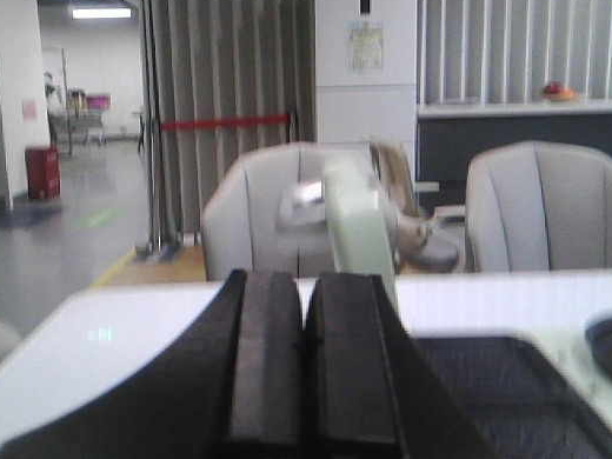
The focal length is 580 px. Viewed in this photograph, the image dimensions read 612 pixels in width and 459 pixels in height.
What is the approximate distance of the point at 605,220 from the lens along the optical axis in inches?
53.58

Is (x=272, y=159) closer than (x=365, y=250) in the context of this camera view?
No

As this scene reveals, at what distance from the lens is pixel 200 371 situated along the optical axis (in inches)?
3.26

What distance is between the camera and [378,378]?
0.09m

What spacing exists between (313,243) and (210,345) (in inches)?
11.57

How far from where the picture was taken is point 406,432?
0.246ft

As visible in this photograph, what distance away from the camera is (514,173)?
138.9 centimetres

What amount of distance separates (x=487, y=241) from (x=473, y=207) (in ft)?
0.27

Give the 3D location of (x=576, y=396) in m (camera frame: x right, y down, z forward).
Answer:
(0.218, 0.133, 0.482)

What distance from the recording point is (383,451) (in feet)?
0.24

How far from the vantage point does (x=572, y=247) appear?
1.38 m

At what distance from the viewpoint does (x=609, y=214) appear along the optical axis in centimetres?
135.6

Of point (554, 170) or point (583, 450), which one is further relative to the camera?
point (554, 170)

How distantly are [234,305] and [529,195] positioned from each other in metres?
1.41

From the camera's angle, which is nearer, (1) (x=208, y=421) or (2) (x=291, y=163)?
(1) (x=208, y=421)

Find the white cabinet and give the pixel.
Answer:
[366,44]

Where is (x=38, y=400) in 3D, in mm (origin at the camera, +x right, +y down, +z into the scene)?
(-274, 174, 612)
